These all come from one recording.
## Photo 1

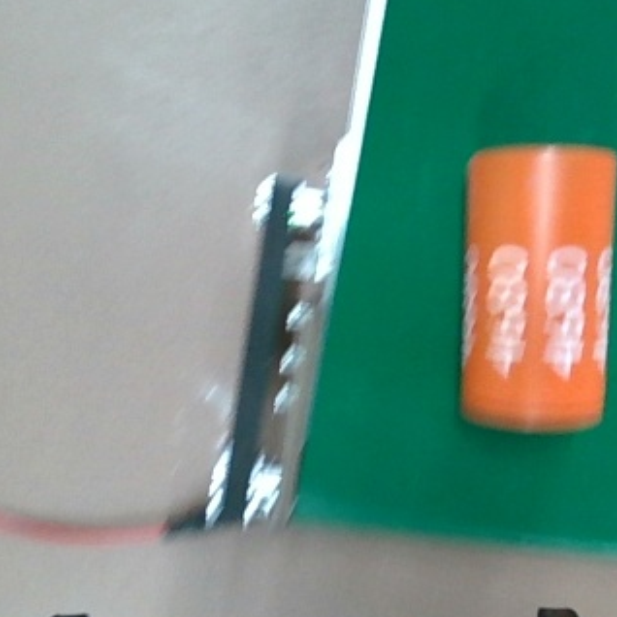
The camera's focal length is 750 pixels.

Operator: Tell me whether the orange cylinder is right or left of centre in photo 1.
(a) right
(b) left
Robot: a
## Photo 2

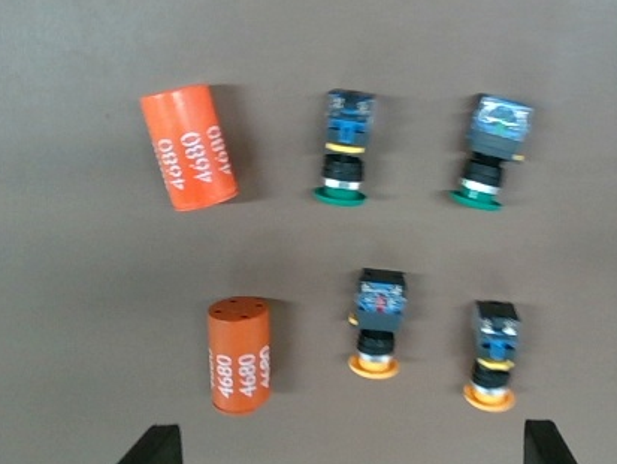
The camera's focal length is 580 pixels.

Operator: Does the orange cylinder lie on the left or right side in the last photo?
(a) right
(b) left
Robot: b
